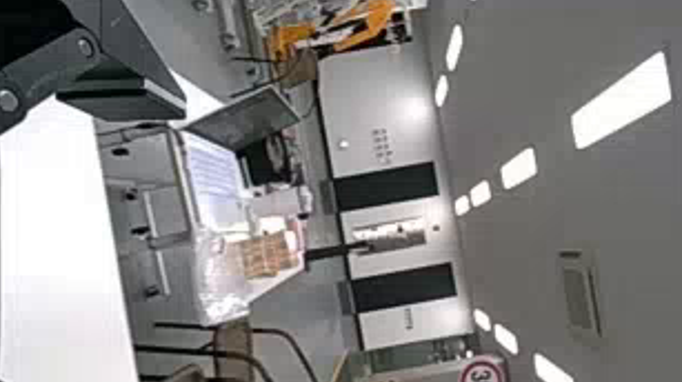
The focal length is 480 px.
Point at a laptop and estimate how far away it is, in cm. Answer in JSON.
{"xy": [245, 116], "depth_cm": 117.4}
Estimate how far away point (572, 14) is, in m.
3.492
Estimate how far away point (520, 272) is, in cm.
616.4
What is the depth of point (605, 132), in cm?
324.6
